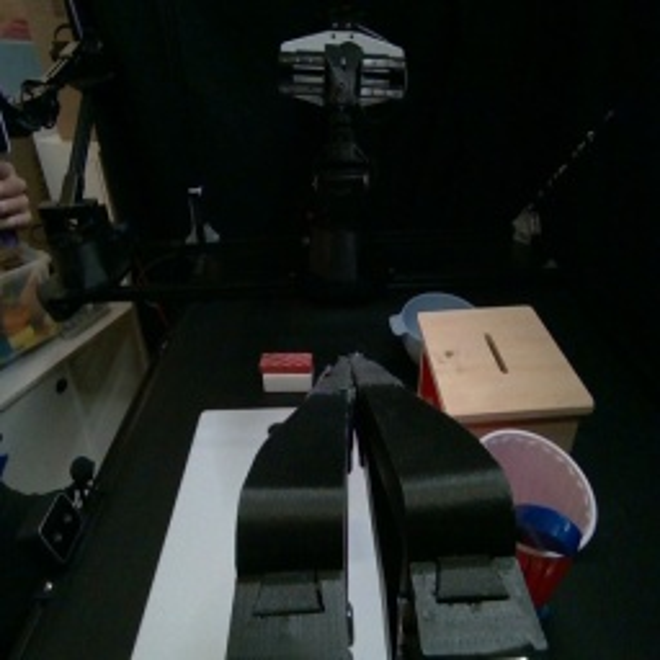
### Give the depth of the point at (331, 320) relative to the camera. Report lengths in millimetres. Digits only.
701

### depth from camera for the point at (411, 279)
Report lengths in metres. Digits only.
0.789

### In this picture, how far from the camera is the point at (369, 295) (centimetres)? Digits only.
74.2

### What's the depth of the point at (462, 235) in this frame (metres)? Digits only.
0.945

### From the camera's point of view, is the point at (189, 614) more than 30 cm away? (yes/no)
Yes.

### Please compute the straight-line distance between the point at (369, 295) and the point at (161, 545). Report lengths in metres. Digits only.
0.462

